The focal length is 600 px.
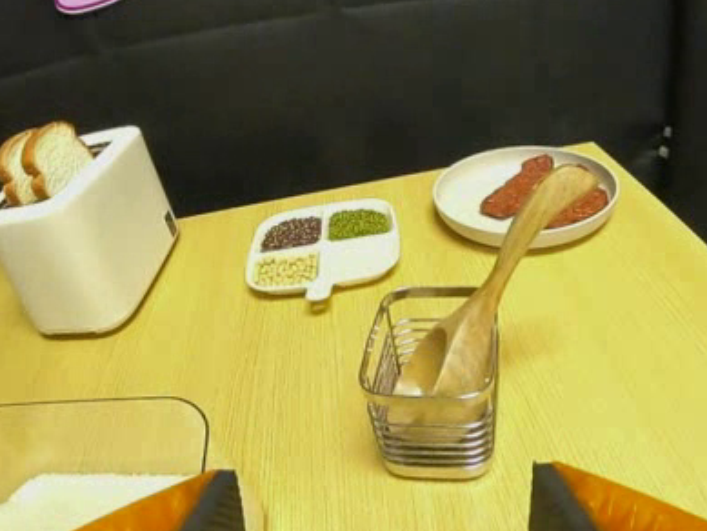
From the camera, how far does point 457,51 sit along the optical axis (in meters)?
0.746

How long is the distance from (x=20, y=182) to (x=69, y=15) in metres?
0.324

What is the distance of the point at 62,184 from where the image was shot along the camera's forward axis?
1.651ft

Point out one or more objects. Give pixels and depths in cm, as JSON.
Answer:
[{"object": "wooden spoon", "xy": [497, 271], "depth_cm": 32.2}, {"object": "chopstick holder", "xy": [431, 406], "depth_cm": 30.4}]

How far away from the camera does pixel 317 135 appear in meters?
0.789

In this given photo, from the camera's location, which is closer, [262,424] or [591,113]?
[262,424]

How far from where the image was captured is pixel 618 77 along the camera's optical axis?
80.2 cm

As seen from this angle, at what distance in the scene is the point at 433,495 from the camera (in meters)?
0.326

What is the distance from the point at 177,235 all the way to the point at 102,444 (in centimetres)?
35.6

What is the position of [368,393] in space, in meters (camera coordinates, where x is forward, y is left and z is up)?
(0.308, -0.007, -0.079)

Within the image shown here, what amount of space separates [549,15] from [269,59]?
40.8 centimetres

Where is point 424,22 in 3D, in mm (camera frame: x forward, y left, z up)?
(716, -94, 370)

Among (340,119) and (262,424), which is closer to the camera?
(262,424)

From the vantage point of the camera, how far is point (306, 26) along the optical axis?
69.8cm

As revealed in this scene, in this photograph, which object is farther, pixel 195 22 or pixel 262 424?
pixel 195 22

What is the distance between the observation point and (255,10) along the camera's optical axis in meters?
0.674

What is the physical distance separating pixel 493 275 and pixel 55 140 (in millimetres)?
438

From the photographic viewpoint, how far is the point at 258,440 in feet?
1.289
